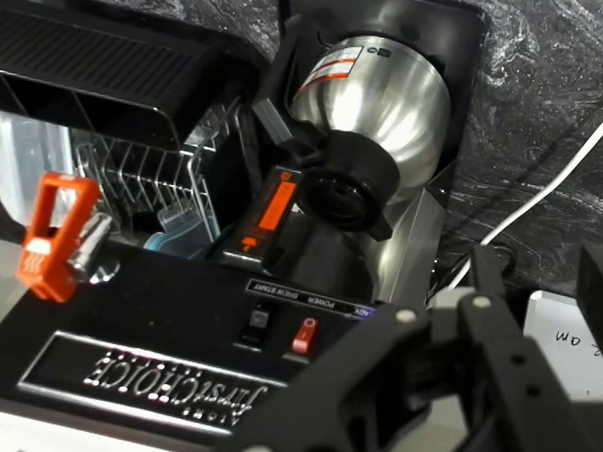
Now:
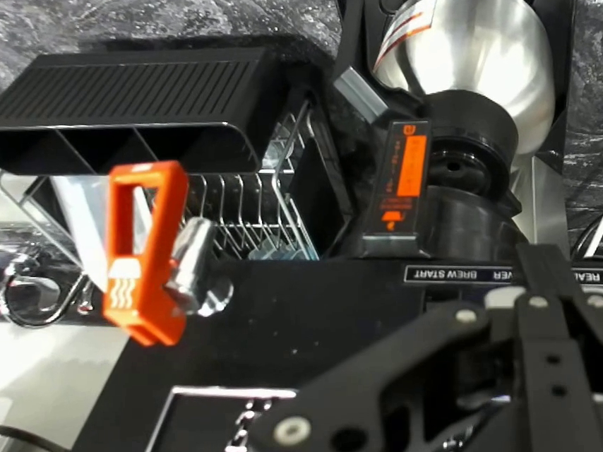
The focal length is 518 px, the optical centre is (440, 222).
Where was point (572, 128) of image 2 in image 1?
[463, 173]
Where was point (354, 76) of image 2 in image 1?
[269, 106]
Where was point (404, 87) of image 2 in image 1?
[314, 120]
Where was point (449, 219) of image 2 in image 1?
[307, 244]
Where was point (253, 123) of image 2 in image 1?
[182, 112]
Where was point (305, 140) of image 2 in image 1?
[230, 128]
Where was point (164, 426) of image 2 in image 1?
[44, 356]
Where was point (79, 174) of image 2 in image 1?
[12, 112]
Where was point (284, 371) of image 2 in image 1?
[141, 335]
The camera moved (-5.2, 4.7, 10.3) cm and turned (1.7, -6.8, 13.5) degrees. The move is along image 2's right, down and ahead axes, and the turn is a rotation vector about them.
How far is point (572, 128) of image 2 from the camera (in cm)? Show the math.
In image 1: (463, 173)
Lens distortion: small
With the camera's turn undone = (463, 173) rotated by (-1.7, 6.8, -13.5) degrees = (514, 177)
Disparity in x = 514 − 572 = -58 px
Pixels from centre = 514 − 440 = 74 px
Depth = (focal length × move right − pixels from centre × move ahead) ÷ disparity = (518 × (-5.2) − 74 × 10.3) ÷ (-58) = (-2693.6 − 762.2) ÷ (-58) = -3455.8 ÷ (-58) = 59.6 cm
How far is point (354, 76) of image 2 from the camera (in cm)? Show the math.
In image 1: (269, 106)
Lens distortion: small
With the camera's turn undone = (269, 106) rotated by (-1.7, 6.8, -13.5) degrees = (316, 160)
Disparity in y = 160 − 76 = 84 px
Pixels from centre = 160 − 222 = -62 px
Depth = (focal length × move down − pixels from centre × move ahead) ÷ disparity = (518 × 4.7 − (-62) × 10.3) ÷ 84 = (2434.6 − (-638.6)) ÷ 84 = 3073.2 ÷ 84 = 36.6 cm
